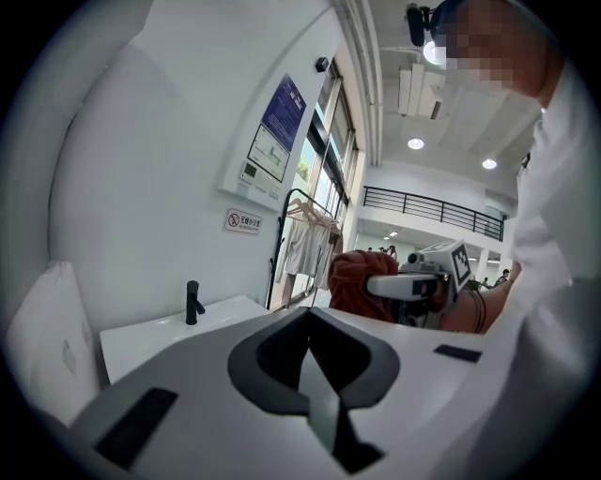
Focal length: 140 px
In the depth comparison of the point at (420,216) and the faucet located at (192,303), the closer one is the faucet located at (192,303).
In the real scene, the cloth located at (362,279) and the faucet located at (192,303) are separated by 56.7 cm, point to point.
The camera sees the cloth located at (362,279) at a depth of 15.2 cm.
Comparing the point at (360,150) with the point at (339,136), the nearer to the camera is the point at (339,136).
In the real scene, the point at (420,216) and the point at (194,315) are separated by 601.3 cm, point to point.
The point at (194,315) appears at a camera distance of 42.9 cm.
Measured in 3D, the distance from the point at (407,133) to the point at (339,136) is 262.4 cm.
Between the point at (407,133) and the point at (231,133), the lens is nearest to the point at (231,133).
